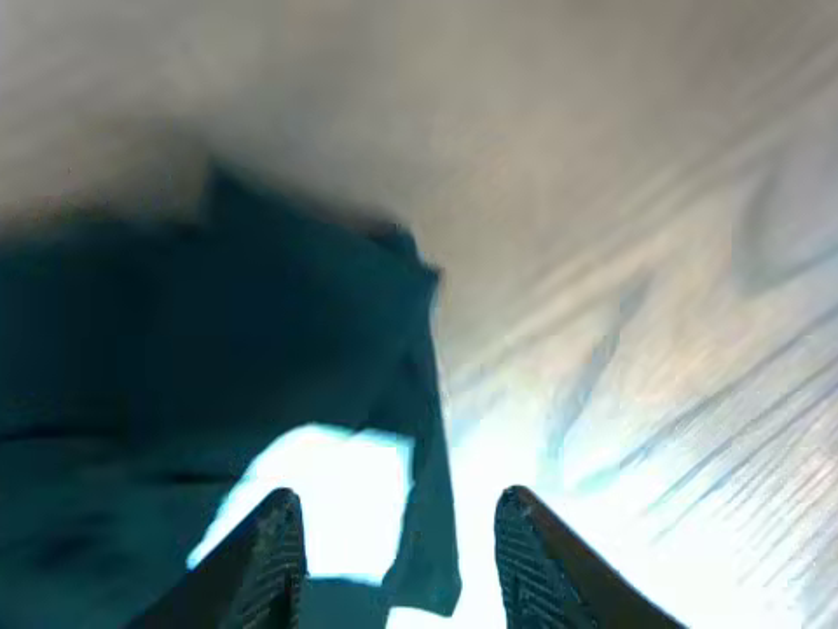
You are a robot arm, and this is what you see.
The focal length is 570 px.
my fingertips and the dark fabric at (79,373): how far apart?
1. 12.8 cm 2. 39.9 cm 3. 27.3 cm 4. 18.7 cm
4. 18.7 cm
